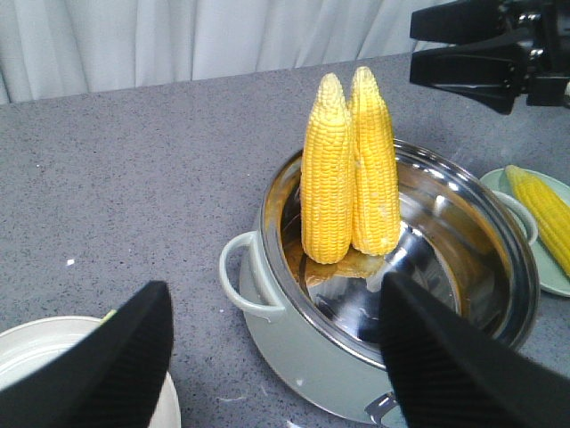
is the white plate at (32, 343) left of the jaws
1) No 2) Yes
2
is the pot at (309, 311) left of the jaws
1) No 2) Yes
1
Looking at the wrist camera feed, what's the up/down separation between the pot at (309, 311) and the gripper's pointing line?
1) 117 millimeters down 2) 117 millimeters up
1
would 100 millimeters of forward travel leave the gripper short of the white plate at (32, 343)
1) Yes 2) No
1
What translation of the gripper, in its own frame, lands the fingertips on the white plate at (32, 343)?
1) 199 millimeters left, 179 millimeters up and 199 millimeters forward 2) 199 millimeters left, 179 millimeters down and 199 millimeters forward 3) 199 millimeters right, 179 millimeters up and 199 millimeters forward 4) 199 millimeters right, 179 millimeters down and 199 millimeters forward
2
